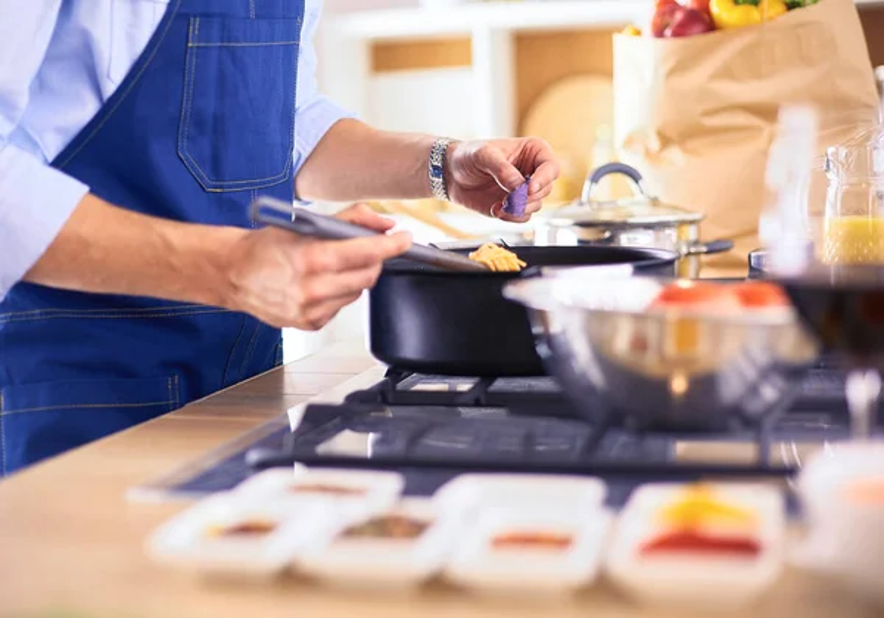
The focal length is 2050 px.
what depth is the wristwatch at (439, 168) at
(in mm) 2286 mm
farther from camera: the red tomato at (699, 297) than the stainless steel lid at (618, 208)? no
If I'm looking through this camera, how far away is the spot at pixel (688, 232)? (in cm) 251.1 cm
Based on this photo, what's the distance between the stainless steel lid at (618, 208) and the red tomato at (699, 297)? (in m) 1.097 m
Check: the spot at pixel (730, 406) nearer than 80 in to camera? yes
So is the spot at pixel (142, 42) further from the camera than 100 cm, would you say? yes
